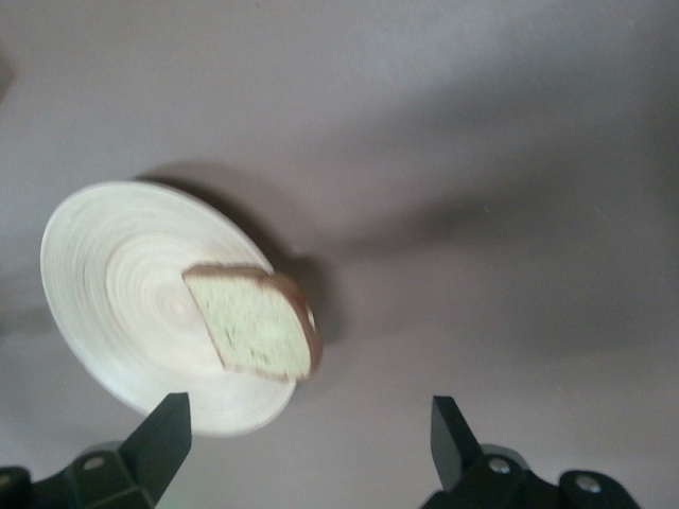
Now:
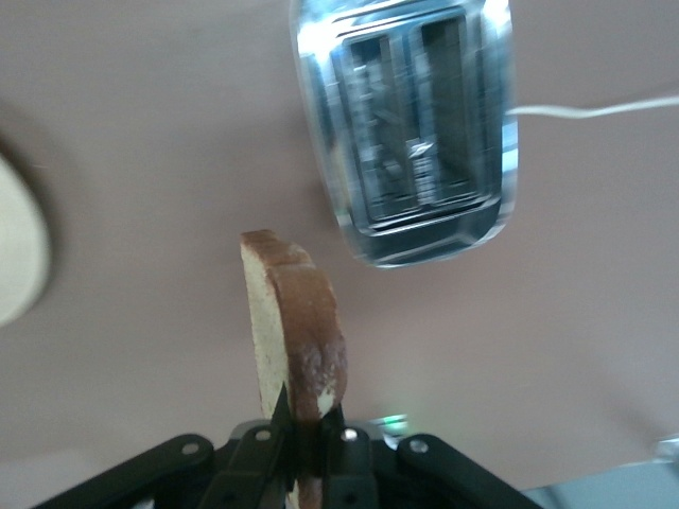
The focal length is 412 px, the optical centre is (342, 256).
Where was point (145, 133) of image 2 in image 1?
[423, 196]
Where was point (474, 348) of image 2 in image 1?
out of view
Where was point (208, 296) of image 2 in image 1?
[494, 407]
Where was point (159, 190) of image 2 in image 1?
[437, 270]
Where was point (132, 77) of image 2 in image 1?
[409, 123]
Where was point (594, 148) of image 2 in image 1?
out of view
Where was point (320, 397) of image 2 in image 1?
moved
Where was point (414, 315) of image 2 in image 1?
out of view
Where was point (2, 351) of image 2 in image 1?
[254, 443]
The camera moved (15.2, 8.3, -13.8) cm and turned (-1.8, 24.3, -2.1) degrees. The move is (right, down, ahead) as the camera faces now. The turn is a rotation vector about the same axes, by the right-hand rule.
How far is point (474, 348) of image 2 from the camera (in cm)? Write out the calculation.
Same point in image 1: out of view, so can't triangulate
Depth by eye ≈ 66.4 cm
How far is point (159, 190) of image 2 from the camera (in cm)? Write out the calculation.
Same point in image 1: (437, 270)
Lens distortion: small
Corrected for the turn = (437, 270) rotated by (1.8, -24.3, 2.1) degrees = (259, 257)
Shift in x = 259 - 159 = 100 px
Pixels from centre = 259 - 342 = -83 px
Depth = (focal length × move right - pixels from centre × move ahead) / shift = (412 × 15.2 - (-83) × (-13.8)) / 100 = (6262.4 - 1145.4) / 100 = 5117 / 100 = 51.2 cm
